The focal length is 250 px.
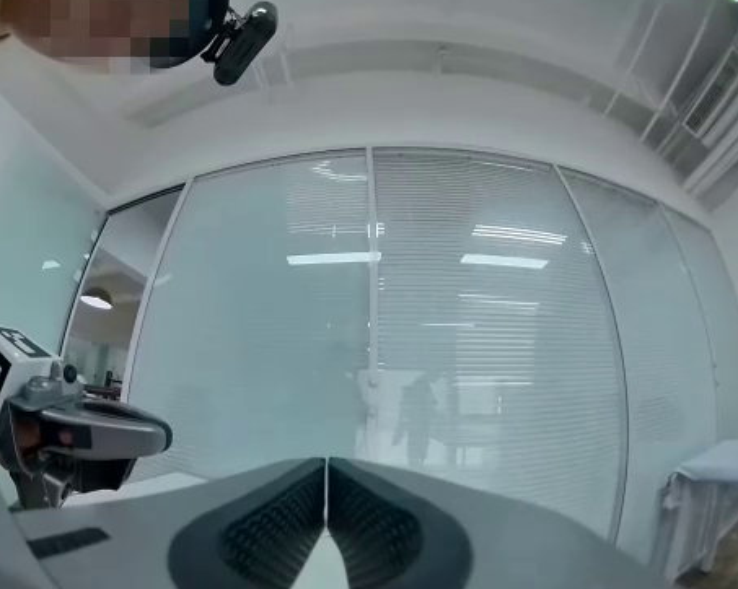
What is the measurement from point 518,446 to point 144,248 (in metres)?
1.976

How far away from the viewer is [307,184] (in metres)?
1.088

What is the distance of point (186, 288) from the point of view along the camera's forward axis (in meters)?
0.855

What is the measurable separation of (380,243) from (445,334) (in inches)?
16.27

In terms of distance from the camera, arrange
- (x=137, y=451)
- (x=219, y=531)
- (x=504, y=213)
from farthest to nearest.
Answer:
(x=504, y=213), (x=137, y=451), (x=219, y=531)

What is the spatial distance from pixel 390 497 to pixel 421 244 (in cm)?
95.1

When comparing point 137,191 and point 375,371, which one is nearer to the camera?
point 375,371

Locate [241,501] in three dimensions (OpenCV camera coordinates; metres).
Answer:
(-0.034, 0.058, 0.048)

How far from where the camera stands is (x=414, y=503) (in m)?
0.056

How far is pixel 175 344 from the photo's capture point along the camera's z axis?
0.757m

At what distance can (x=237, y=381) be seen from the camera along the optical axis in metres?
0.721

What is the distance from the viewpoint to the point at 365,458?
64.6 centimetres

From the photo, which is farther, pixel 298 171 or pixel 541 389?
pixel 298 171

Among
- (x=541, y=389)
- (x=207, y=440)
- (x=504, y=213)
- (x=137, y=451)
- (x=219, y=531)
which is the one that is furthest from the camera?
(x=504, y=213)

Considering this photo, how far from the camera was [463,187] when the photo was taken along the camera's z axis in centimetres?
109.7

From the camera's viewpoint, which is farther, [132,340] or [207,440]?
[132,340]

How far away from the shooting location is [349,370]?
0.762m

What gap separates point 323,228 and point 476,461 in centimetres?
99.5

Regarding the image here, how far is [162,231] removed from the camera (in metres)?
1.099

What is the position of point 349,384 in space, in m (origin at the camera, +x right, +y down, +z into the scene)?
(-0.057, 0.286, 0.743)

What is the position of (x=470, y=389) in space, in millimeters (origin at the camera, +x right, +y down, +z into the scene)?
(331, 293, 739)

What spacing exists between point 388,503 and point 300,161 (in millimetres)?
1362

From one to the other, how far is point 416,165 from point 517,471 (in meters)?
1.298
